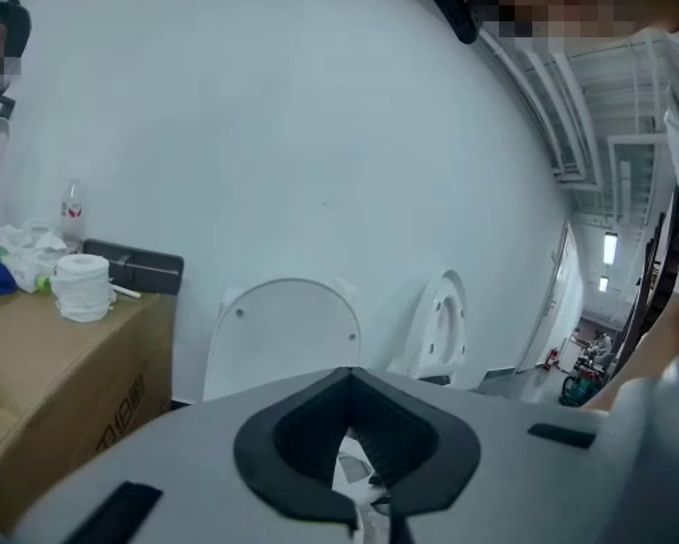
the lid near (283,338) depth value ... 43.6 cm
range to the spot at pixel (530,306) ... 157.5 cm
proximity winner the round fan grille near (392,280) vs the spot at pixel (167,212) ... not in view
